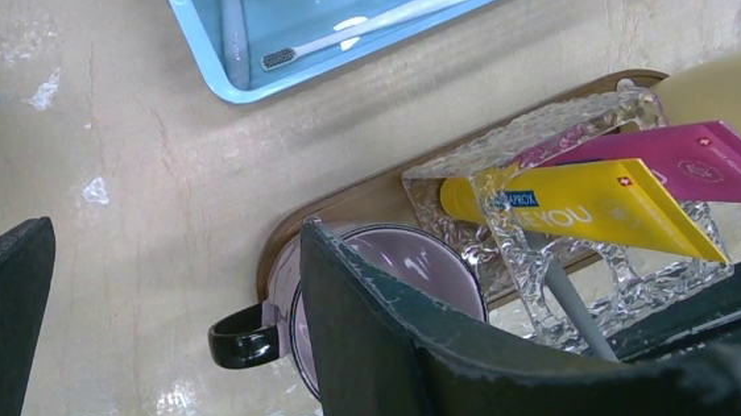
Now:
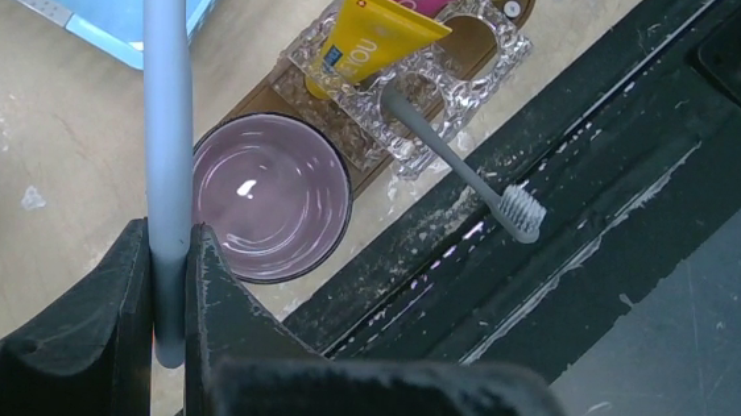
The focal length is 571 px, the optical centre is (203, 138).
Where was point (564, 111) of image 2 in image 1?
[681, 320]
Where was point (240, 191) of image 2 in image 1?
hidden
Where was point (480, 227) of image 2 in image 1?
hidden
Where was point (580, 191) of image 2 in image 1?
hidden
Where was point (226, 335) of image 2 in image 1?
on the gripper
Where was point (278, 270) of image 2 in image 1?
hidden
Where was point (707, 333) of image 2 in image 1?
out of view
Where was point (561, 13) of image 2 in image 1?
[717, 217]
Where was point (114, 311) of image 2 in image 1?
on the gripper
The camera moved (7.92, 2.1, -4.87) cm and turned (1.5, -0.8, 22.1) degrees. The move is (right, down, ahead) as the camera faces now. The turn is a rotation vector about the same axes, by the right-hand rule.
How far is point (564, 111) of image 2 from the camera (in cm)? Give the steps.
Match in image 1: (681, 320)
Lens distortion: small
Without the rotation = (681, 320) rotated by (-1.5, 0.8, -22.1) degrees = (734, 140)
Parallax in x = 734 - 564 = 170 px
Pixels from centre = 734 - 203 = 531 px
Depth = (focal length * move right - pixels from centre * move ahead) / parallax = (571 * 7.92 - 531 * (-4.87)) / 170 = (4522.32 - (-2585.97)) / 170 = 7108.29 / 170 = 41.8 cm
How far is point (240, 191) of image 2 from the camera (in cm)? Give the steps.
Match in image 1: hidden, so can't triangulate
Depth by eye ~ 37.3 cm
